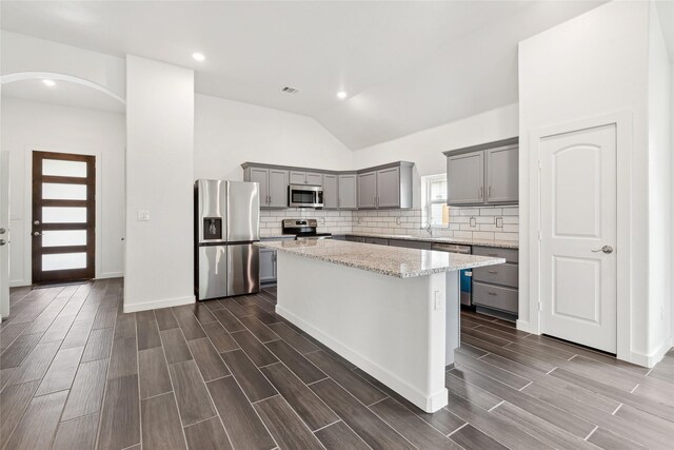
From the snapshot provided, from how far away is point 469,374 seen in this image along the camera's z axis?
92.2 inches

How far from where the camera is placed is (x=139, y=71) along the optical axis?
3947 mm

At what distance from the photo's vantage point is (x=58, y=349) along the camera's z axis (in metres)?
2.77

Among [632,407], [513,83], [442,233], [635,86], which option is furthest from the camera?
[442,233]

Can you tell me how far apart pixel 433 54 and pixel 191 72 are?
10.6ft

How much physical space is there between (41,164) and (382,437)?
22.8ft

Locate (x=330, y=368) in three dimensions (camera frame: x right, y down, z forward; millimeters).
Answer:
(-53, 1114, 2428)

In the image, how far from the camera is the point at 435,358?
6.30ft

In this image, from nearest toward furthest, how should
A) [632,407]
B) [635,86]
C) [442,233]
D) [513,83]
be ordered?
[632,407], [635,86], [513,83], [442,233]

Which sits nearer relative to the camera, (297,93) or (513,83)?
(513,83)

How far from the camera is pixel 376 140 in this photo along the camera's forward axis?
6277mm

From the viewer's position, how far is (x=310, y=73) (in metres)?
4.44

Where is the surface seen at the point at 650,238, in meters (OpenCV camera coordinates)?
(2.50, 0.11, 2.50)

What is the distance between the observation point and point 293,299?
3.48m

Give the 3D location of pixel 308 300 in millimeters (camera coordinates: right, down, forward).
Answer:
(-295, 771, 3176)

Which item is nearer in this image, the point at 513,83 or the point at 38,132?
the point at 513,83

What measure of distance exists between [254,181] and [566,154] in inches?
170

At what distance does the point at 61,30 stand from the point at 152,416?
161 inches

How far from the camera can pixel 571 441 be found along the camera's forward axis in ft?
5.36

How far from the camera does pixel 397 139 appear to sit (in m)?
5.93

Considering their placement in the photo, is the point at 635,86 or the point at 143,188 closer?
the point at 635,86

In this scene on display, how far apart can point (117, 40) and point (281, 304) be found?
11.8ft

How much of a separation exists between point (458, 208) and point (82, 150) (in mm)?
6713
